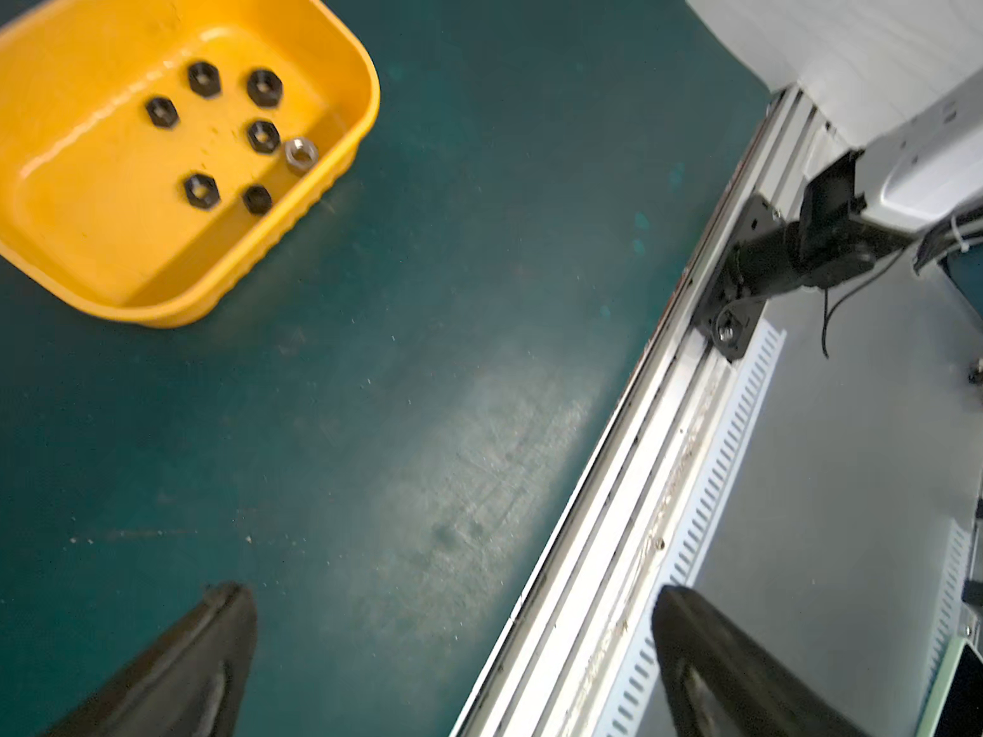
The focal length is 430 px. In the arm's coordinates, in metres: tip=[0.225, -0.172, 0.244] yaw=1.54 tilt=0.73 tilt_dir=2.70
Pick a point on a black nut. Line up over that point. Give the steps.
Black nut: at (264, 86)
Going straight down, the gripper lands at: (348, 505)
Error right in the image: about -0.076 m
Error up in the image: about 0.299 m
Image right, in the arm's axes = (cos(yaw), sin(yaw)) = (cos(1.54), sin(1.54)) = (0.031, 1.000)
Image up, in the arm's axes = (-sin(yaw), cos(yaw)) = (-1.000, 0.031)
Move = error right * image right + error up * image up = -0.076 * (0.031, 1.000) + 0.299 * (-1.000, 0.031) = (-0.301, -0.067) m
Goal = tip + move = (0.225, -0.172) + (-0.301, -0.067) = (-0.076, -0.239) m
Length of the move = sqrt((-0.301)^2 + (-0.067)^2) = 0.308 m
Lined up to begin with (within 0.02 m)? 0.308 >= 0.02, so no
